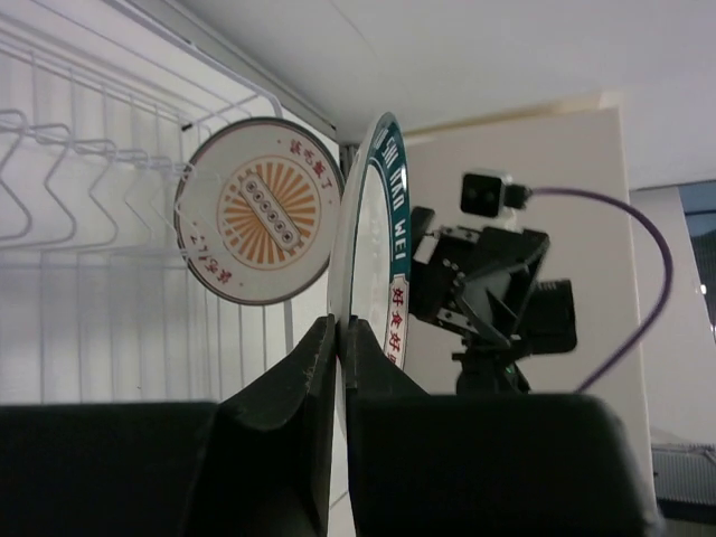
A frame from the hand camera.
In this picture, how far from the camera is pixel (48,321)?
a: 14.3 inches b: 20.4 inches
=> a
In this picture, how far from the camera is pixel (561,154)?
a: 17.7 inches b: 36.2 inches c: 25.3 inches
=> b
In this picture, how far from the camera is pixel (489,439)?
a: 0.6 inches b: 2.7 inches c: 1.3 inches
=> c
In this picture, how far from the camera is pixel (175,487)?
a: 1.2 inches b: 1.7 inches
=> a
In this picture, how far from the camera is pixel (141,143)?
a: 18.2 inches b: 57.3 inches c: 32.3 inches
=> a
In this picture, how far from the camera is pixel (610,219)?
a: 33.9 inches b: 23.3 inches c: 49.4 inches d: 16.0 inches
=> a
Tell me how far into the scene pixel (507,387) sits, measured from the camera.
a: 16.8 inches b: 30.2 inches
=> a
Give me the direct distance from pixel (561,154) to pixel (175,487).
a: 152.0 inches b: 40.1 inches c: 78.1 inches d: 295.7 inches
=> b
